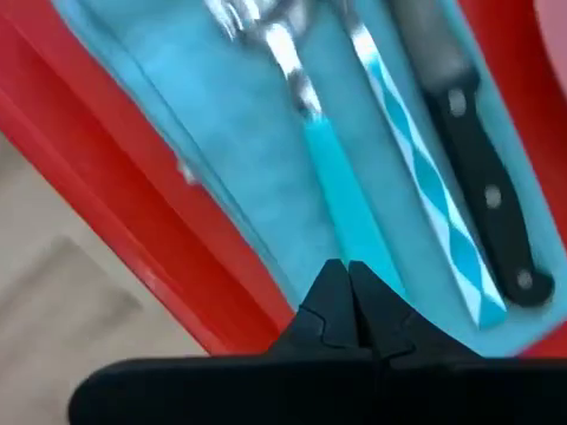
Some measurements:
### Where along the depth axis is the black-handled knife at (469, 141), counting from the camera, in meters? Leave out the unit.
0.153

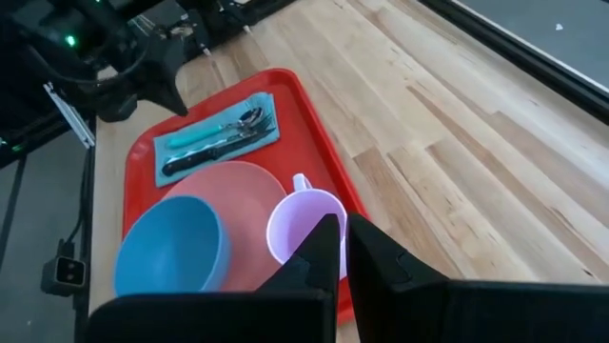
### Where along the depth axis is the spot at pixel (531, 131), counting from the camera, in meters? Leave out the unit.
0.388

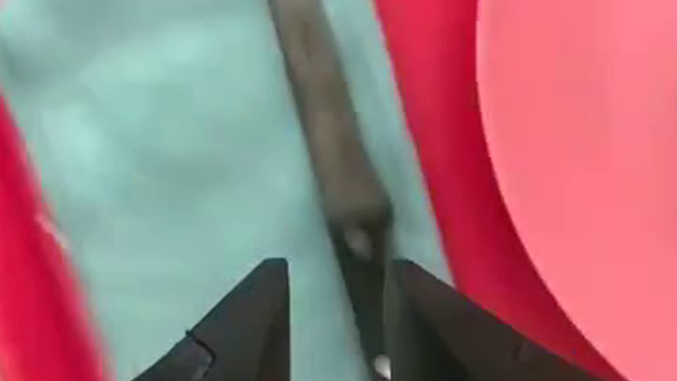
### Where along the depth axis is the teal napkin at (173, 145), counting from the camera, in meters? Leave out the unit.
0.195

